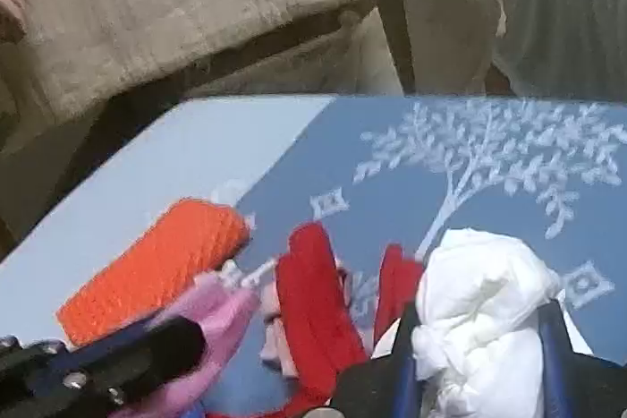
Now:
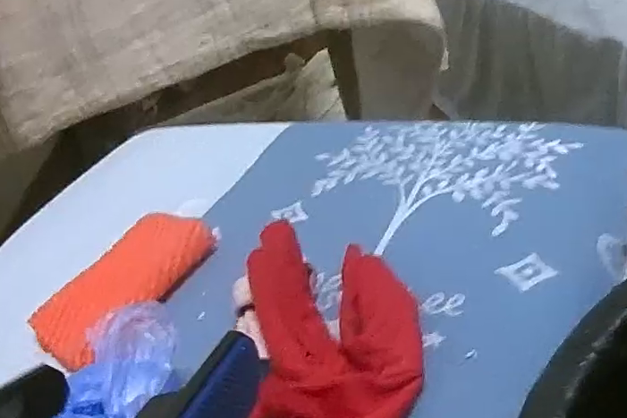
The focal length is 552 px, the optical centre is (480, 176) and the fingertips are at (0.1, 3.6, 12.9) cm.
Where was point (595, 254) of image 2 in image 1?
out of view
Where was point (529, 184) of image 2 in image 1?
[588, 178]
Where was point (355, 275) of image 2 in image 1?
[393, 282]
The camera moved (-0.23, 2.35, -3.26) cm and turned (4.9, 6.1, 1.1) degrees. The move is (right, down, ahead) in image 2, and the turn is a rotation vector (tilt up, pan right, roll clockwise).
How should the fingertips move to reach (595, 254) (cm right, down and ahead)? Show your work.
In image 1: out of view, so can't triangulate
Depth by eye: about 31.5 cm
Right of the camera = (x - centre x) * depth / focal length = (595 - 480) * 31.5 / 552 = 6.6 cm
Down from the camera = (y - centre y) * depth / focal length = (254 - 176) * 31.5 / 552 = 4.5 cm
Offset = (right, down, depth) - fingertips = (6.6, 4.5, 31.5) - (0.1, 3.6, 12.9) = (6.5, 0.9, 18.6) cm
Between the fingers? no
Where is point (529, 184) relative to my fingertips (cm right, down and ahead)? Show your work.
In image 1: (588, 178)
Lens distortion: small
With the camera's turn undone = (588, 178) rotated by (-4.9, -6.1, -1.1) degrees = (529, 224)
Disparity in y = 224 - 184 = 40 px
Pixels from centre = 224 - 176 = 48 px
Depth = (focal length * move down - pixels from centre * move ahead) / disparity = (552 * 2.35 - 48 * (-3.26)) / 40 = (1297.2 - (-156.48)) / 40 = 1453.68 / 40 = 36.3 cm
Right of the camera = (x - centre x) * depth / focal length = (529 - 480) * 36.3 / 552 = 3.2 cm
Down from the camera = (y - centre y) * depth / focal length = (184 - 176) * 36.3 / 552 = 0.5 cm
Offset = (right, down, depth) - fingertips = (3.2, 0.5, 36.3) - (0.1, 3.6, 12.9) = (3.1, -3.1, 23.4) cm
Between the fingers? no
